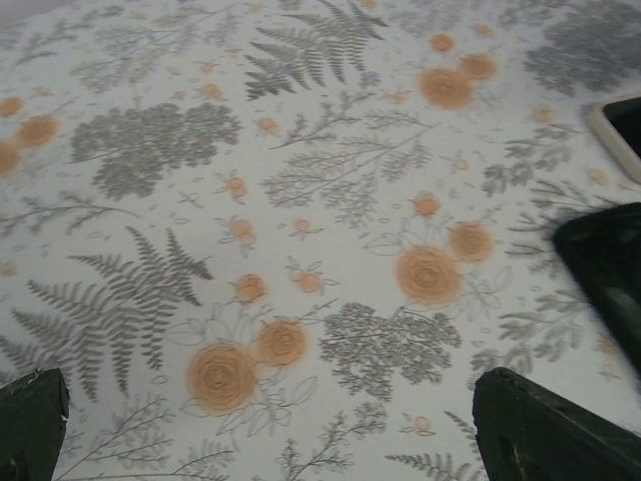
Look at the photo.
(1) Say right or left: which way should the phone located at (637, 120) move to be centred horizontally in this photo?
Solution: Left
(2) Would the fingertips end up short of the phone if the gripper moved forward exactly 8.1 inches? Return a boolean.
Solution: True
